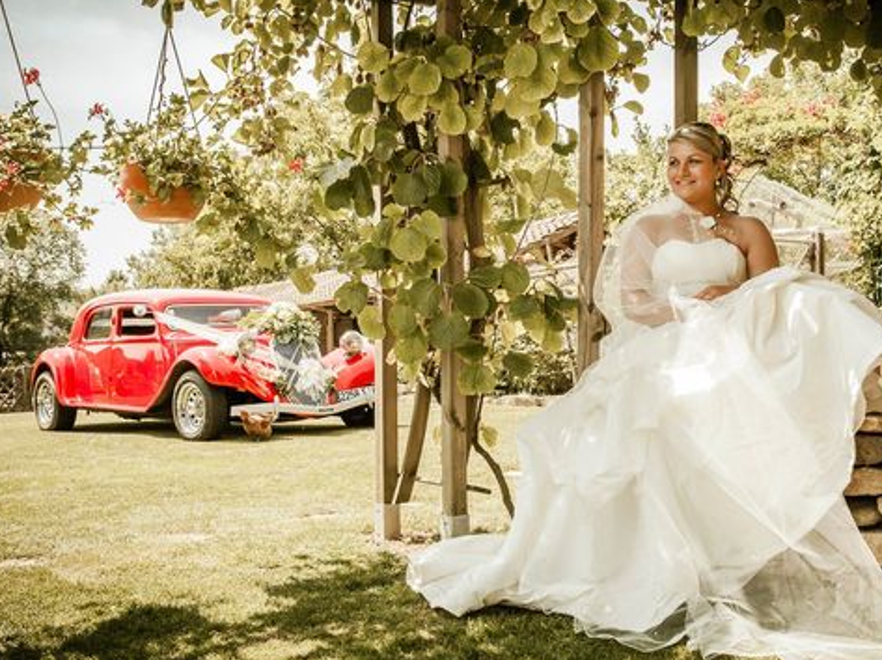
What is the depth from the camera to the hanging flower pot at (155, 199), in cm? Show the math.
Edges: (119, 182), (197, 216)
True span across the line of sight ≈ 38.9 cm
Span in pixels = √((197 − 119)² + (216 − 182)²) = 85 px
Focal length ≈ 860 px
Distance = focal length × true span ÷ span in pixels = 860 × 38.9 ÷ 85 = 393.6 cm
